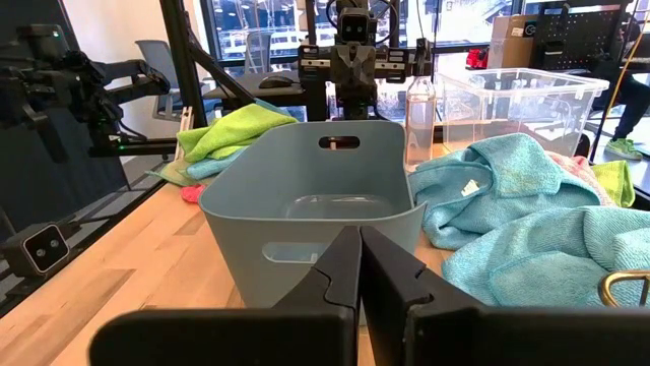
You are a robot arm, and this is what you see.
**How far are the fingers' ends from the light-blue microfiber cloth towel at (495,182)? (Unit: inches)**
12.6

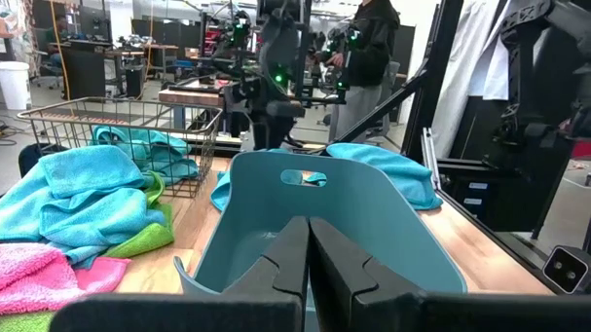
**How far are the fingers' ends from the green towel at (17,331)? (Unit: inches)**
10.2

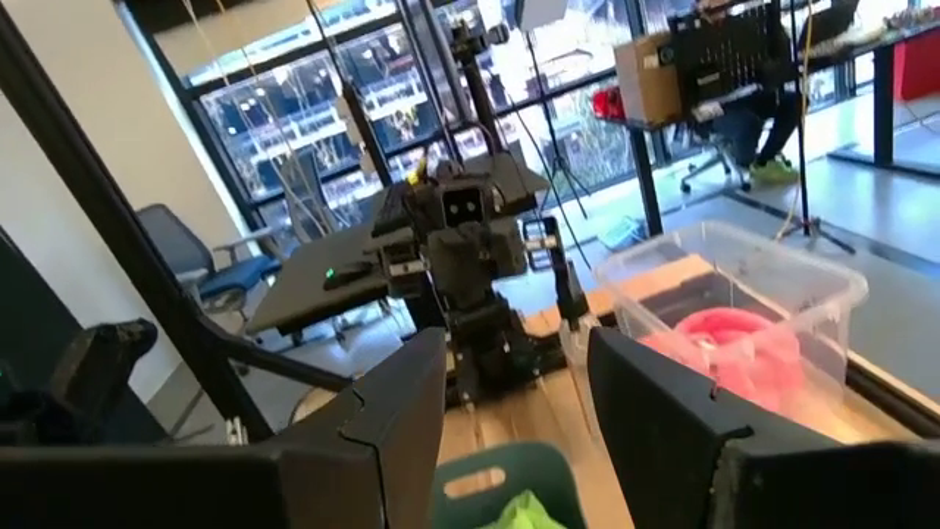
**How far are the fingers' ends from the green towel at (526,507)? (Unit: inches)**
13.3

